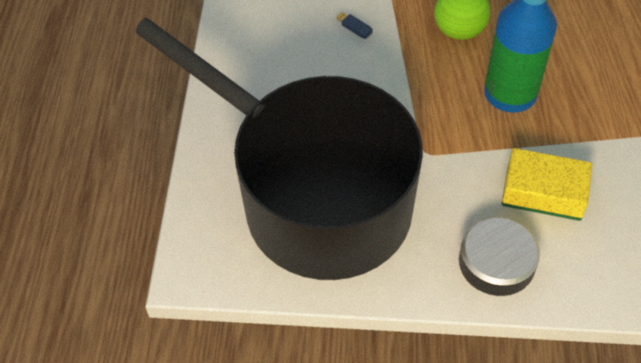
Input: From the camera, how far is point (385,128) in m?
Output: 1.085 metres
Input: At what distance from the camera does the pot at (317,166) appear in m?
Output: 1.121 metres
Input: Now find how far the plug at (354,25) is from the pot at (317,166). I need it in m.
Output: 0.227 metres
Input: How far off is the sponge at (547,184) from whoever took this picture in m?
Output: 1.062 metres
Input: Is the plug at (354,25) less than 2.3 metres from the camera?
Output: yes
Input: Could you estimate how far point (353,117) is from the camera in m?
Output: 1.103 metres
